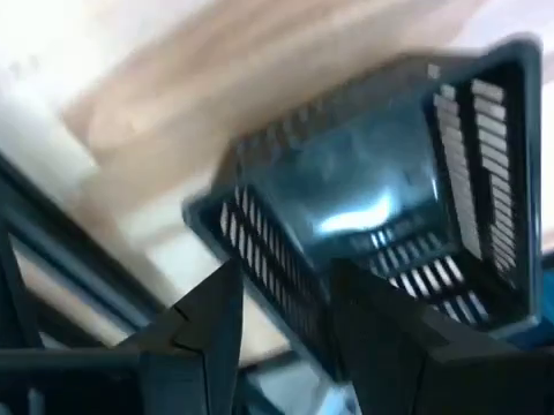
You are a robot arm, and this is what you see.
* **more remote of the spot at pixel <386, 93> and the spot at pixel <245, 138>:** The spot at pixel <245, 138>
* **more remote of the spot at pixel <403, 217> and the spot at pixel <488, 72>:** The spot at pixel <403, 217>
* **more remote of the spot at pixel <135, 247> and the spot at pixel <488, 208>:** The spot at pixel <135, 247>
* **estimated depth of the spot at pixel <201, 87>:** 0.157m
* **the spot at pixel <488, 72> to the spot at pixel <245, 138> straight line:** 0.095m
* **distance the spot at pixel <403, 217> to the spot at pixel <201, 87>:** 0.131m
